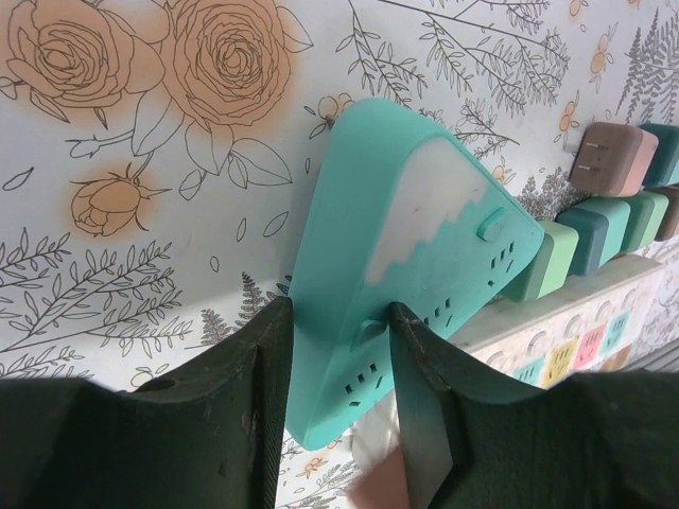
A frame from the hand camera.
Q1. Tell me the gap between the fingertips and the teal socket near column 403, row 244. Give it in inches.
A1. 1.4 inches.

